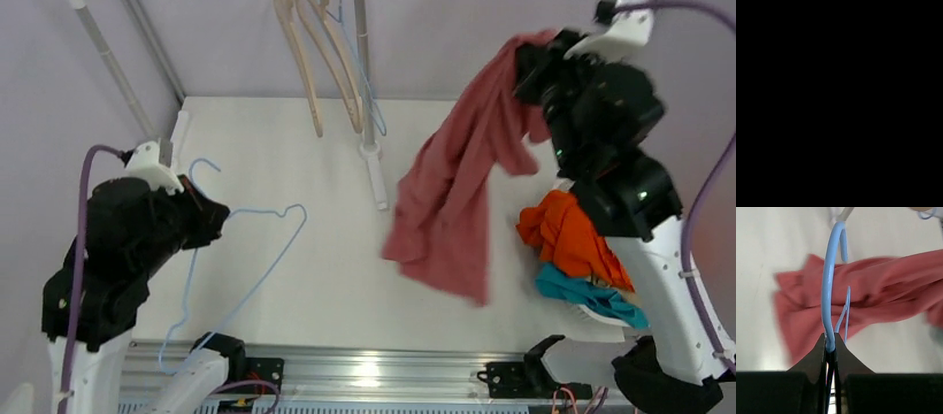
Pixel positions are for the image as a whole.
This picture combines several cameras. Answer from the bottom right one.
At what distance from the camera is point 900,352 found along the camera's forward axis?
0.636m

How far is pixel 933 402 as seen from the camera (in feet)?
0.103

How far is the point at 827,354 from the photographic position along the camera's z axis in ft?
0.325

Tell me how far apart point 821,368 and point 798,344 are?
42.8cm

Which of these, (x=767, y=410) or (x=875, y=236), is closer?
(x=767, y=410)

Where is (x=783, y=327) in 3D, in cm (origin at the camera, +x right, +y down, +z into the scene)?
(-14.2, 4.4, 49.1)

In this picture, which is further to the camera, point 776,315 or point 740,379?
point 776,315

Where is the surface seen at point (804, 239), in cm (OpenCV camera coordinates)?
(-10.7, -21.3, 58.6)

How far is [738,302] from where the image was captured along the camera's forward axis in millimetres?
460

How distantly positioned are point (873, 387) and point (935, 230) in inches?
41.10

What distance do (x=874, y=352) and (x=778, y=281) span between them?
34.7 centimetres

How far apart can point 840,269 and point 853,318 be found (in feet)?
0.473

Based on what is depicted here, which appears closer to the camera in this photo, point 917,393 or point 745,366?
point 917,393

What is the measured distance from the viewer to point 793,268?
0.547m

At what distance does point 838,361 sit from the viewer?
9.1 cm

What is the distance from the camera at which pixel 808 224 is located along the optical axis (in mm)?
608

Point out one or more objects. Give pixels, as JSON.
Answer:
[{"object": "t-shirt", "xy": [881, 296]}]

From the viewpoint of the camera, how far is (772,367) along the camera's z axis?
457mm
